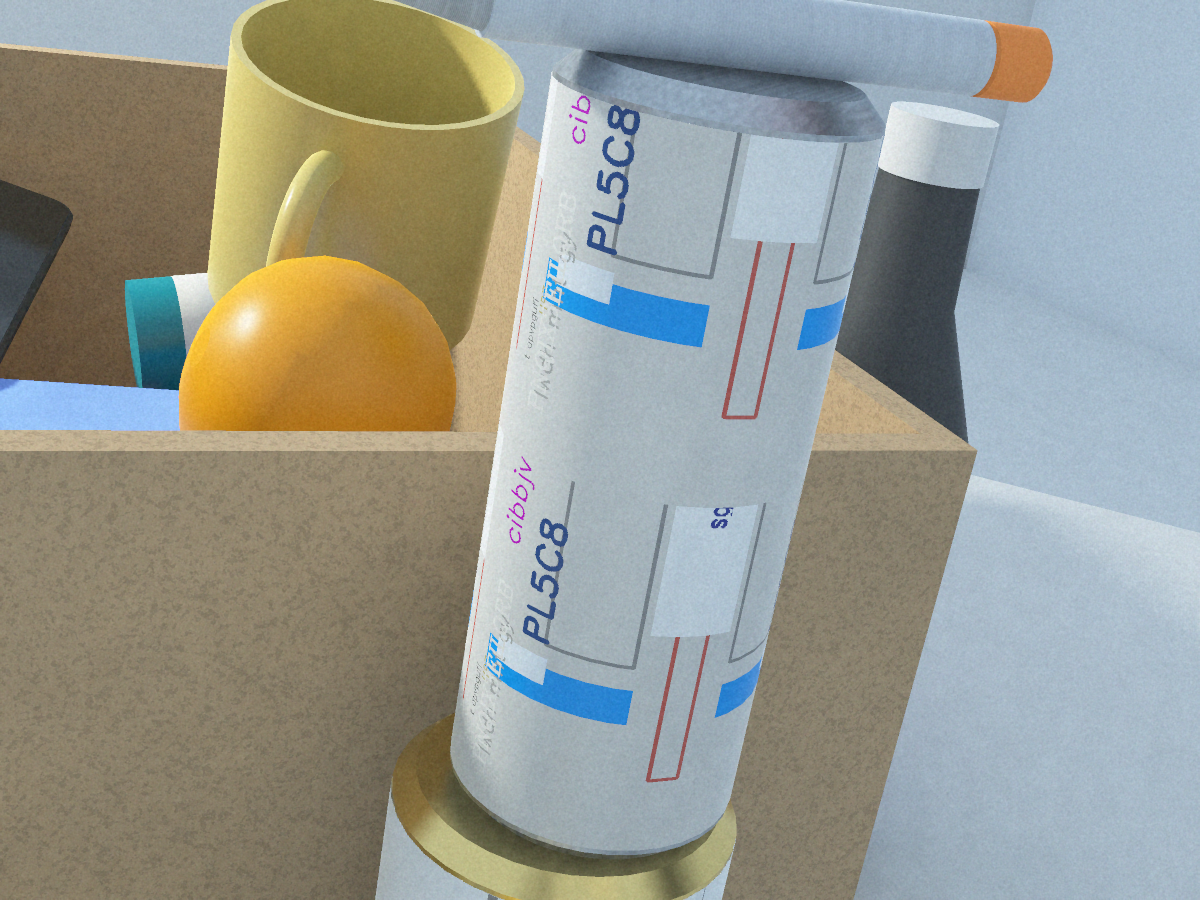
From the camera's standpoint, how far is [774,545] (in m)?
0.256

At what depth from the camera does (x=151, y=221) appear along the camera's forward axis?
2.147ft

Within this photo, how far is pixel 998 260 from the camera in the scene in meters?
4.153

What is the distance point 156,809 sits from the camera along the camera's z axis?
31.4 cm

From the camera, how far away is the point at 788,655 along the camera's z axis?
361 mm

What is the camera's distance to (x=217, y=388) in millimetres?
374

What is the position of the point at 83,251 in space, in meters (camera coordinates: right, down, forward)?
(-0.217, -0.083, 0.649)

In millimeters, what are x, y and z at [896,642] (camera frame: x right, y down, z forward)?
(71, 46, 372)

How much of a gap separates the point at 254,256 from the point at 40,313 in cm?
21.3

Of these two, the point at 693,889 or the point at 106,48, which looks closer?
the point at 693,889

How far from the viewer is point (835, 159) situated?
8.92 inches

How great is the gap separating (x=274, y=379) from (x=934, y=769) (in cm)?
29.9

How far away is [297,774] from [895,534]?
0.144 meters

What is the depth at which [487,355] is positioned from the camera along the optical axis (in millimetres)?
634

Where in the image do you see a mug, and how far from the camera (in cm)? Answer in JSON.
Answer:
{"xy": [361, 166], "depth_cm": 45.4}

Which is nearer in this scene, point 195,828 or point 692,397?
point 692,397

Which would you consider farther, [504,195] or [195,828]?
[504,195]

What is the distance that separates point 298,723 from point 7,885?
0.065m
